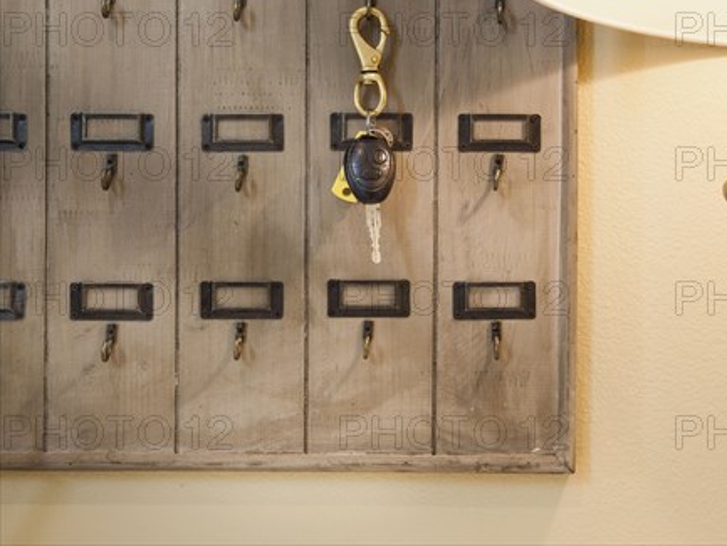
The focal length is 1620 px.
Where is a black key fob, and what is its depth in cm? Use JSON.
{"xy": [370, 168], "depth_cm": 115.5}
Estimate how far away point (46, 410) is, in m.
1.223
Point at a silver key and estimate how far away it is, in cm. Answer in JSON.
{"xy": [375, 231], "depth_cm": 120.8}
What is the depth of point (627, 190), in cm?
124.7
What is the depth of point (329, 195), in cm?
122.6
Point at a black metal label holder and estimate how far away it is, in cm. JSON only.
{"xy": [109, 311], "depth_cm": 122.2}
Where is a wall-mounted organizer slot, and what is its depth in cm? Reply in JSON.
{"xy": [494, 299], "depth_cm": 122.2}
